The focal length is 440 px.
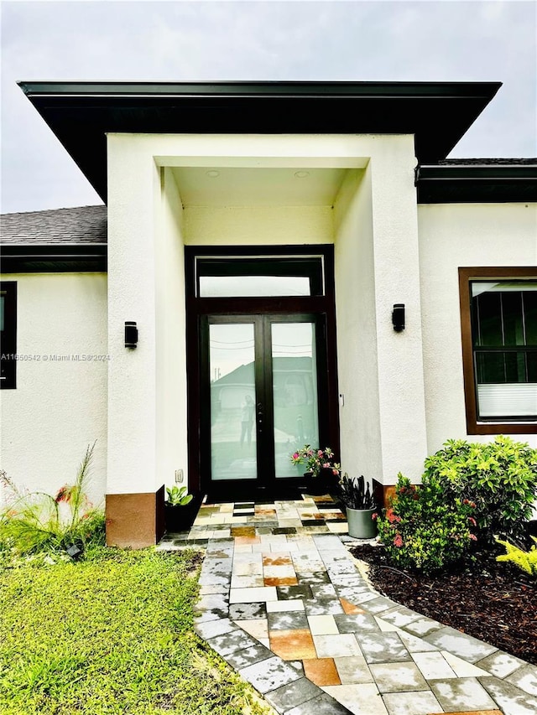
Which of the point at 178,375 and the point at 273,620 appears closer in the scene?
the point at 273,620

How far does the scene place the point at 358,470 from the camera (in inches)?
197

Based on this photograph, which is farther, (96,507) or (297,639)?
(96,507)

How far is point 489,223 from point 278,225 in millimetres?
2599

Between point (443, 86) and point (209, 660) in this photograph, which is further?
point (443, 86)

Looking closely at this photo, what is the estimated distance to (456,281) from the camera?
464cm

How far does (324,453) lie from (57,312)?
3698mm

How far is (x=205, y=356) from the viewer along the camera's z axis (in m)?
6.02

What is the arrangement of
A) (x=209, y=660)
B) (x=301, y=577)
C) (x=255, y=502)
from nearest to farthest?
(x=209, y=660), (x=301, y=577), (x=255, y=502)

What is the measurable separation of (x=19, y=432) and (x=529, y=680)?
4803mm

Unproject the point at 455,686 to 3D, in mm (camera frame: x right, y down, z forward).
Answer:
(874, 1544, 2061)

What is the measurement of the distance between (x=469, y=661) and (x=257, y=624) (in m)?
1.17

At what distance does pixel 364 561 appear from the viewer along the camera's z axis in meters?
3.62

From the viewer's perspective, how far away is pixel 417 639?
2.47m

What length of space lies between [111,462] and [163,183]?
2799mm

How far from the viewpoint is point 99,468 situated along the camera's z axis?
479 cm

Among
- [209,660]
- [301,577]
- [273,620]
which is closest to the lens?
[209,660]

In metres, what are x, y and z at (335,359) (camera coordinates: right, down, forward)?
(0.92, 0.02, 6.05)

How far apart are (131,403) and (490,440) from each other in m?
3.62

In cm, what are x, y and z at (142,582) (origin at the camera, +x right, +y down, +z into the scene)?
(-92, 164, 320)

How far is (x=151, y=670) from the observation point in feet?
7.20

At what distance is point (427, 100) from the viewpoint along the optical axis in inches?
158

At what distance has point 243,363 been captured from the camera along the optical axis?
6.11 m
